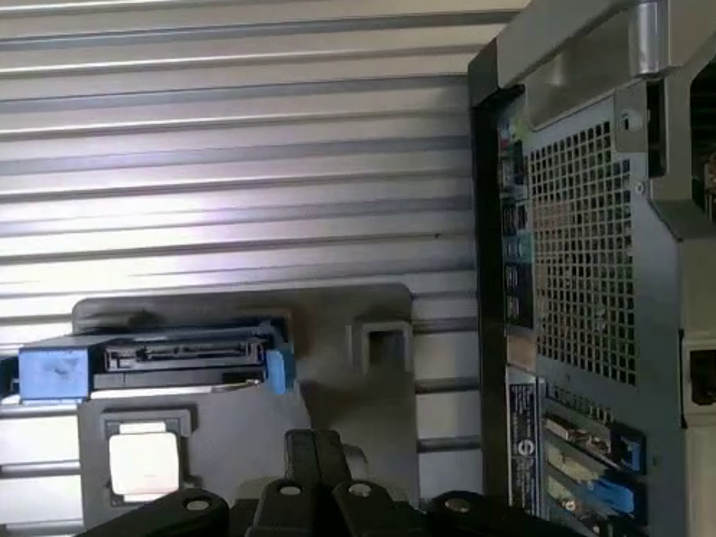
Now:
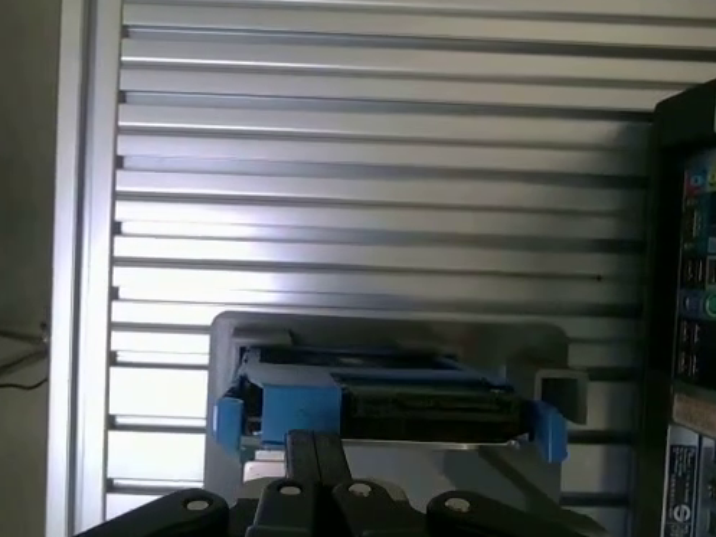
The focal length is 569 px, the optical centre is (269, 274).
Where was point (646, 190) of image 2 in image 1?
[468, 148]
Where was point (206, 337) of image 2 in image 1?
[69, 324]
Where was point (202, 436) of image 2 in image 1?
[75, 420]
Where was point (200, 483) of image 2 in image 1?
[80, 462]
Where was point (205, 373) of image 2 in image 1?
hidden
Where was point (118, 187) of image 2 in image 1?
out of view
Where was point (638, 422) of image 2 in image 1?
[486, 367]
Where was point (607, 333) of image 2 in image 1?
[449, 286]
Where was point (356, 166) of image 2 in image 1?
[195, 151]
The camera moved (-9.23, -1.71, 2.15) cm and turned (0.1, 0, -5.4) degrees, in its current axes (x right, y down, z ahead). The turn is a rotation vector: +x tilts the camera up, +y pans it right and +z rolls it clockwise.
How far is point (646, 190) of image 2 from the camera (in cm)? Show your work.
Same point in image 1: (468, 148)
Lens distortion: small
With the camera's turn undone = (468, 148) rotated by (-0.1, 0, 5.4) degrees = (479, 168)
Disparity in x = 479 - 646 = -167 px
Pixels from centre = 479 - 269 = 210 px
Depth = (focal length · move right - pixels from centre · move ahead) / disparity = (569 · (-9.23) - 210 · 2.15) / (-167) = (-5251.87 - 451.5) / (-167) = -5703.37 / (-167) = 34.2 cm
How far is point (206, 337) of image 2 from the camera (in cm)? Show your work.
Same point in image 1: (69, 324)
Lens distortion: small
With the camera's turn undone = (69, 324) rotated by (-0.1, 0, 5.4) degrees = (65, 306)
Disparity in x = 65 - 206 = -141 px
Pixels from centre = 65 - 269 = -204 px
Depth = (focal length · move right - pixels from centre · move ahead) / disparity = (569 · (-9.23) - (-204) · 2.15) / (-141) = (-5251.87 - (-438.6)) / (-141) = -4813.27 / (-141) = 34.1 cm
